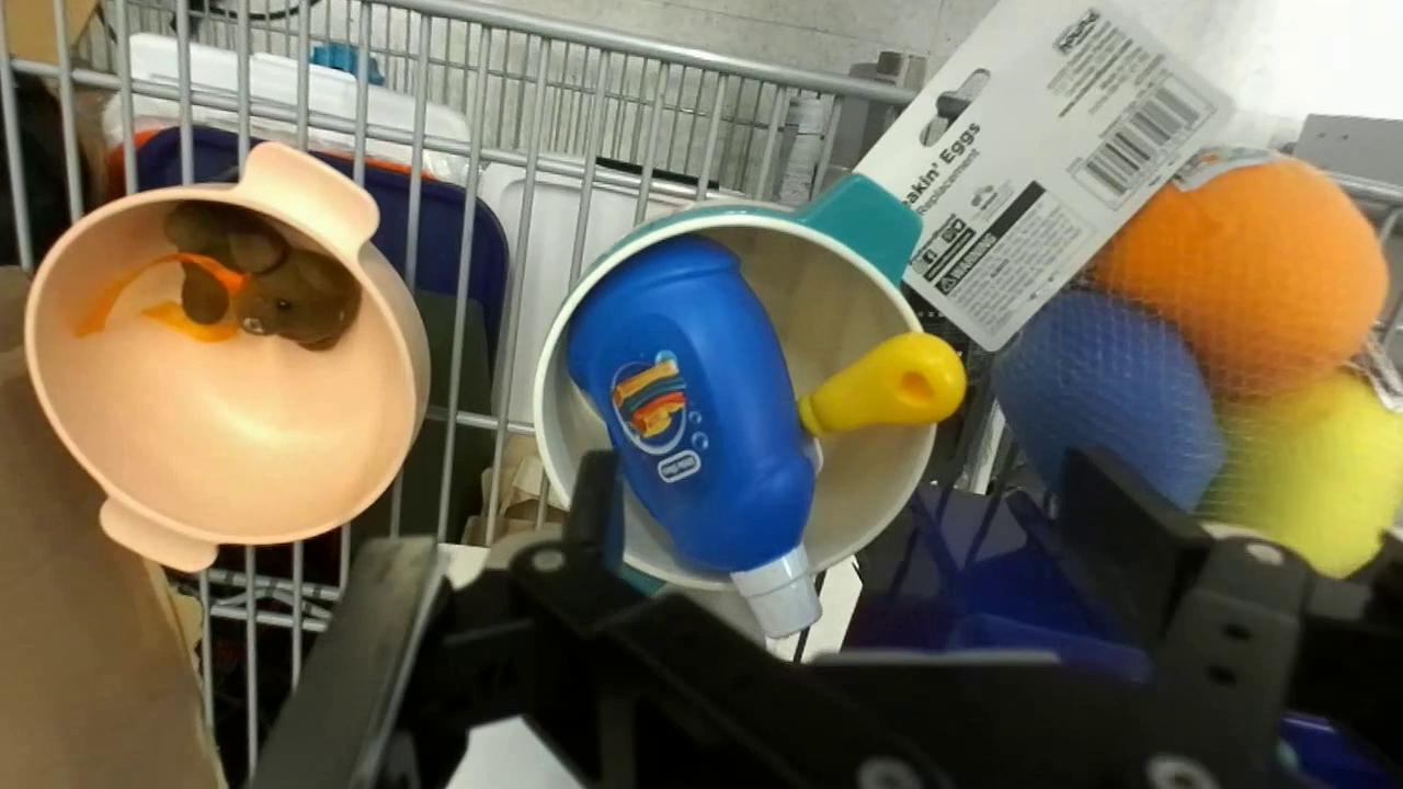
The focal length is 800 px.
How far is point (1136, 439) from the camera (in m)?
0.248
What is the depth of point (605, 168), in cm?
70.0
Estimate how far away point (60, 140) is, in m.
0.300
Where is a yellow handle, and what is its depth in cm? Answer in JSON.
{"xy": [887, 384], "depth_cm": 23.3}
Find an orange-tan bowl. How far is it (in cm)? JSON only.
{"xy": [253, 438], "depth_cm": 30.6}
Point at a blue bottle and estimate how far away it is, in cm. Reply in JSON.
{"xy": [703, 407], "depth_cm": 23.9}
